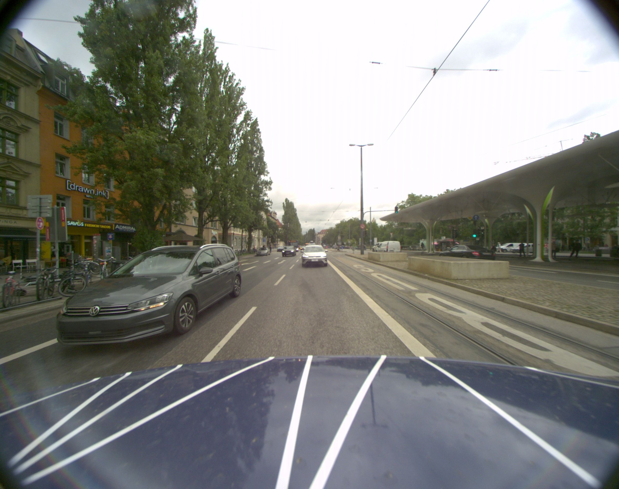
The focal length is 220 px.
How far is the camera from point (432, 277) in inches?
359

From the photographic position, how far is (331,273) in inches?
467

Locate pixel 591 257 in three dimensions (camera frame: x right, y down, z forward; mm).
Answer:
(27124, 1047, 21000)

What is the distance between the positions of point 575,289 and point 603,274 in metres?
8.54

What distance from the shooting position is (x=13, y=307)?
18.9 feet

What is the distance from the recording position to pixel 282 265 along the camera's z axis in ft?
60.6

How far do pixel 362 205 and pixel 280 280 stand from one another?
20413 mm

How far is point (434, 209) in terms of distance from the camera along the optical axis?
31.2 m

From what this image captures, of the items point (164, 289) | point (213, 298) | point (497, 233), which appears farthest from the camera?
point (497, 233)

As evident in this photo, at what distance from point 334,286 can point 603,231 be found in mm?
61641

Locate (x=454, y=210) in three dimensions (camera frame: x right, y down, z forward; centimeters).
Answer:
(2114, -534, 3194)

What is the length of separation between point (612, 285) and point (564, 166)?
10.2 m

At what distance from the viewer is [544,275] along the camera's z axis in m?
10.4

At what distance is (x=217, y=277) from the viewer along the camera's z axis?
5.41 meters

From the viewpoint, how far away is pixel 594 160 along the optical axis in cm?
1321

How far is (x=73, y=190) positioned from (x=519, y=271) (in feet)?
109

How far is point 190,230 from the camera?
36612 mm

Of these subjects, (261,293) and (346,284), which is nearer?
(261,293)

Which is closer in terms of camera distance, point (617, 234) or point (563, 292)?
point (563, 292)

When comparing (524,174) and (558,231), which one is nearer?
(524,174)

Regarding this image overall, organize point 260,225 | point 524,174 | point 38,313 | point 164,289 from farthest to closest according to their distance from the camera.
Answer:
point 260,225
point 524,174
point 38,313
point 164,289

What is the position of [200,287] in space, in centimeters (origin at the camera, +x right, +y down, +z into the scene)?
(-232, 85, 457)

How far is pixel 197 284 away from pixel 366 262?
1511 centimetres
